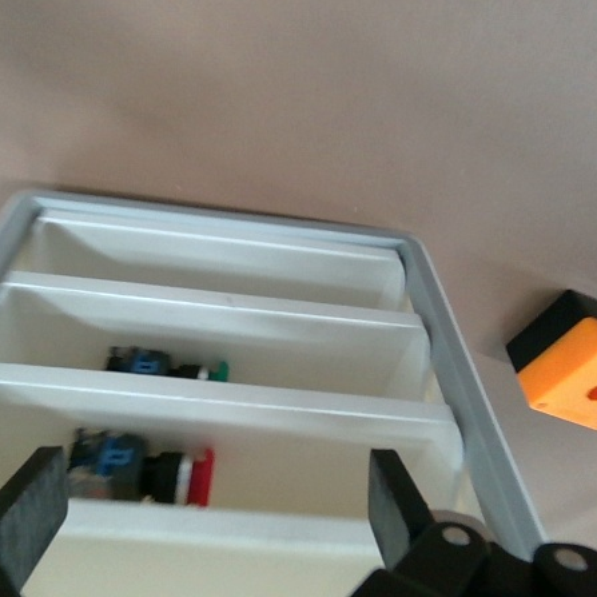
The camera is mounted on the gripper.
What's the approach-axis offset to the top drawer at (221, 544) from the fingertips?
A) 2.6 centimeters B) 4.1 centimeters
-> B)
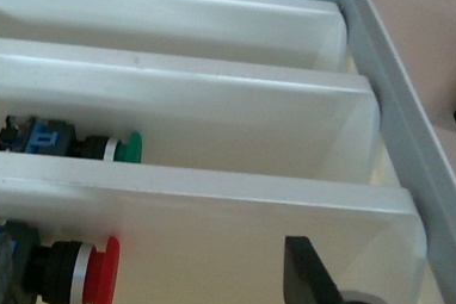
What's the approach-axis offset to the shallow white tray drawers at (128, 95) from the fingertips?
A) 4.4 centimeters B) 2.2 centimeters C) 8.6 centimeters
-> C)
